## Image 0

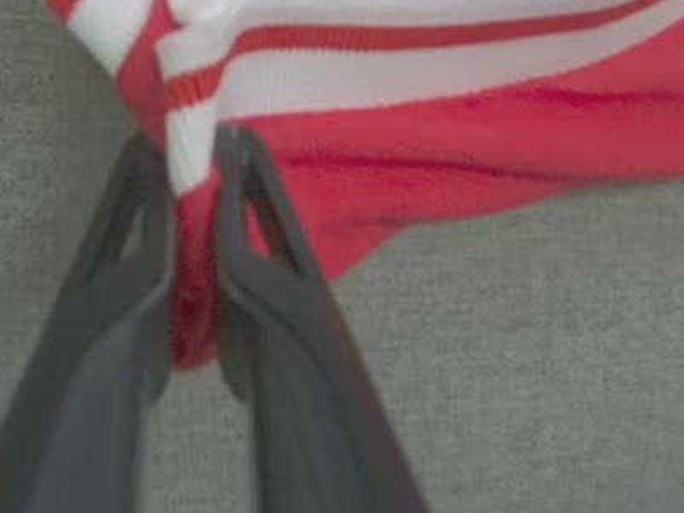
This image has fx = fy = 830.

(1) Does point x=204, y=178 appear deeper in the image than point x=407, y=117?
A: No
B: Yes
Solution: A
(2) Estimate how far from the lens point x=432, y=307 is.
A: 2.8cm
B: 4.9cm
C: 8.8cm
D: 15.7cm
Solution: D
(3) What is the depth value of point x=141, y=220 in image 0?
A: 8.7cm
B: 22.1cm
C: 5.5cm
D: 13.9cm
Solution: A
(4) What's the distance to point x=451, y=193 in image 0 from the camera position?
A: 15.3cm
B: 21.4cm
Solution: A
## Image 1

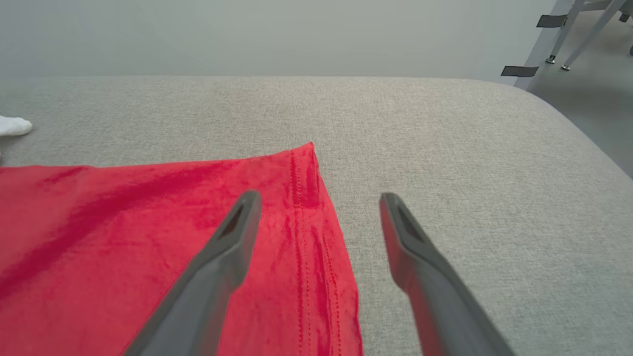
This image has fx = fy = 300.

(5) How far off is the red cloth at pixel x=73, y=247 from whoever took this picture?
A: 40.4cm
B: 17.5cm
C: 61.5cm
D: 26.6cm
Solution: B
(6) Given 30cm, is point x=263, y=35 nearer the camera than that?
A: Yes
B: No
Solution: B
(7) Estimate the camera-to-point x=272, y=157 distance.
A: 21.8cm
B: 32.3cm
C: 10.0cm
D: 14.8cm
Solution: A
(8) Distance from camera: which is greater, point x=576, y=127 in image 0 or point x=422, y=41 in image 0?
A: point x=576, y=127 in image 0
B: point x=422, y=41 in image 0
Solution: A
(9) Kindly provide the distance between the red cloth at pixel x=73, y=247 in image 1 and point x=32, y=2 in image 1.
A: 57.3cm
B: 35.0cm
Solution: A
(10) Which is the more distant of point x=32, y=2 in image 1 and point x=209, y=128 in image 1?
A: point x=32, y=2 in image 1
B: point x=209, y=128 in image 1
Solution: A
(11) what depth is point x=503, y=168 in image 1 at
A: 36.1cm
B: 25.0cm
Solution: B
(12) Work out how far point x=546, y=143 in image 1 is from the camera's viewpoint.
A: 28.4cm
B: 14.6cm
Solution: A
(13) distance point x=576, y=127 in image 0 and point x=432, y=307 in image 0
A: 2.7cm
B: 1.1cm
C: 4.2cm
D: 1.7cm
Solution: C
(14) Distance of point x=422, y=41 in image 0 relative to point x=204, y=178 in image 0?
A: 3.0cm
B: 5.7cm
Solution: B
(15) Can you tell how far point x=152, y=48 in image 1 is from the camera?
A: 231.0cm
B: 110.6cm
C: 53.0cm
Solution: C
